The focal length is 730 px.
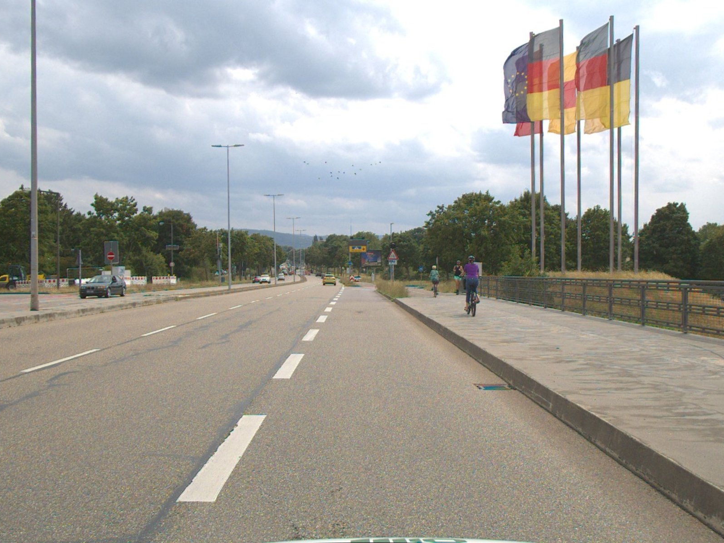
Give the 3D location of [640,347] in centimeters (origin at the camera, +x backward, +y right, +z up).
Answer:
(-1240, 475, -124)

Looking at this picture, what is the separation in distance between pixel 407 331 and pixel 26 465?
1362 cm

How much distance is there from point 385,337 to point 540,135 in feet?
162

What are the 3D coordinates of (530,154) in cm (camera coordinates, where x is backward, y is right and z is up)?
(-5915, 1371, 904)

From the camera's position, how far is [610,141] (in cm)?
5517

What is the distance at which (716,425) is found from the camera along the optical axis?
638 cm

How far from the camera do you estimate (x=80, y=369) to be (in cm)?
1113

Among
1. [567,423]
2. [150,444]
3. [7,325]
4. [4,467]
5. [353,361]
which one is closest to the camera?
[4,467]

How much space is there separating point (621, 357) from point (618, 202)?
175 ft

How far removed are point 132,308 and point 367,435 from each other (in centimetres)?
2085

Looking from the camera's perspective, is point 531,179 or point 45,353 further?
point 531,179

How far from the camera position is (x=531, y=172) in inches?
2331

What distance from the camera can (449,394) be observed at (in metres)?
9.43

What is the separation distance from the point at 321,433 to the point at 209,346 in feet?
26.4

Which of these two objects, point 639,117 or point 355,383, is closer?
point 355,383

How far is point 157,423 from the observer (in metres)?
7.51

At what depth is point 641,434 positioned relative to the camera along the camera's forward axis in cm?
618

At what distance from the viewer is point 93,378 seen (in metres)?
10.3

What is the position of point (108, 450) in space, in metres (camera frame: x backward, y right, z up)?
(-6.29, -2.17, -1.46)

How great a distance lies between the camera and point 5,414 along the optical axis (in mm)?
7813

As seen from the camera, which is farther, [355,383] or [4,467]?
[355,383]

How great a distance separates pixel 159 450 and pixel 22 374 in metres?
5.19

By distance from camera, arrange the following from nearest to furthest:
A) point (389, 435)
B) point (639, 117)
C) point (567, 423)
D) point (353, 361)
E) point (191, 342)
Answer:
point (389, 435), point (567, 423), point (353, 361), point (191, 342), point (639, 117)
